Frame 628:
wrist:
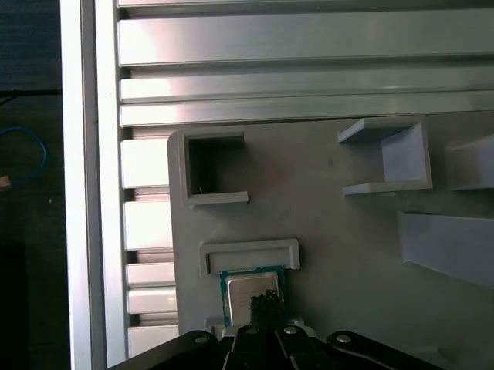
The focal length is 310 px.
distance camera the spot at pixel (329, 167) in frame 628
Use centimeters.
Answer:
about 19.2 cm
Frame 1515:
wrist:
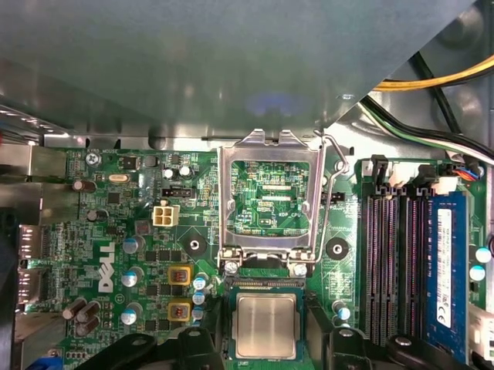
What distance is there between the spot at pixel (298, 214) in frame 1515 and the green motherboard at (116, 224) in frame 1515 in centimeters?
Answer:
about 9.7 cm
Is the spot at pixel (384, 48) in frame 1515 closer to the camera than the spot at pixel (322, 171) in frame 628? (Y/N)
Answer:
Y
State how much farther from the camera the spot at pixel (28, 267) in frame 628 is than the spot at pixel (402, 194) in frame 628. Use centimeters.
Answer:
about 83.6 cm
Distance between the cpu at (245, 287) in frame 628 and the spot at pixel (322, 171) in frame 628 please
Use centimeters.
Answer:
about 8.5 cm
